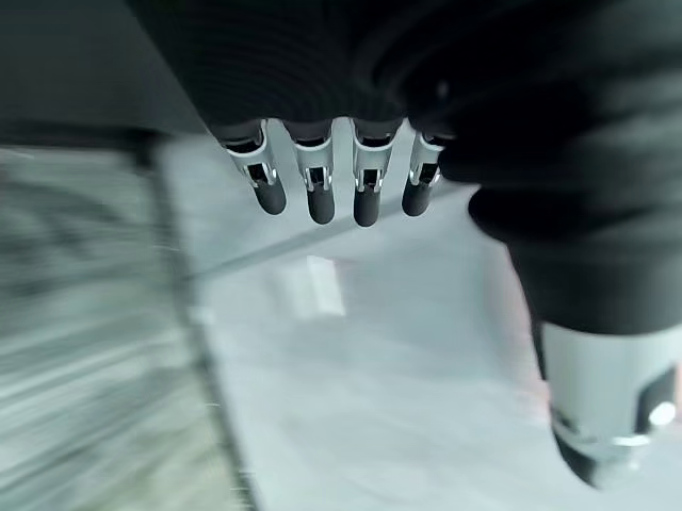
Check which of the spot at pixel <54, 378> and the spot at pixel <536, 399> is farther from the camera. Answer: spot at pixel <54, 378>
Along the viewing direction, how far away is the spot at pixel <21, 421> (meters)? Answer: 0.513
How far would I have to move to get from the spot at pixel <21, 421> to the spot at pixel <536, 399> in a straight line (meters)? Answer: 0.721
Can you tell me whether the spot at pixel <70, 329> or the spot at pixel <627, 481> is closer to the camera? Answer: spot at pixel <627, 481>
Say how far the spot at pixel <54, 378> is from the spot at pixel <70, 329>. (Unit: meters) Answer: 0.081
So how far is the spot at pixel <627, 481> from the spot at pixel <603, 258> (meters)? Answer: 0.352
